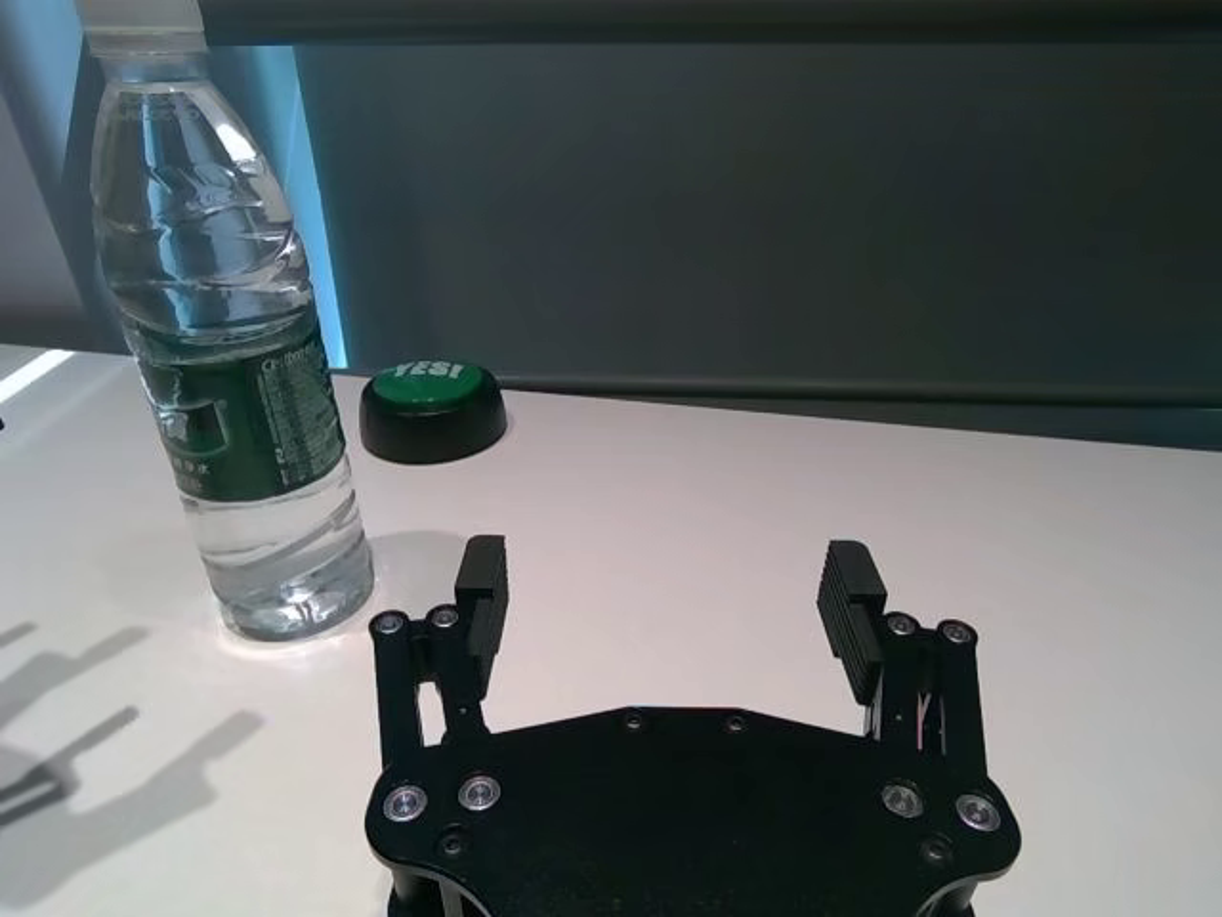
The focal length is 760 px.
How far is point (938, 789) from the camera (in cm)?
10.3
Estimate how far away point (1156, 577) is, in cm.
33.5
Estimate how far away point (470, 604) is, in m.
0.15
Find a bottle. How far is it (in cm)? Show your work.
Pixel: (205, 272)
Endpoints: (126, 341), (308, 278)
Size in pixels = √((308 - 126)² + (341 - 278)²) = 193 px
True size ≈ 6.0 cm
Distance = focal length × true size / size in pixels = 760 × 6.0 / 193 = 23.6 cm
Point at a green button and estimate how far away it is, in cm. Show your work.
Pixel: (426, 383)
Endpoints: (373, 385), (478, 385)
Size in pixels = 478 - 373 = 105 px
True size ≈ 6.0 cm
Distance = focal length × true size / size in pixels = 760 × 6.0 / 105 = 43.4 cm
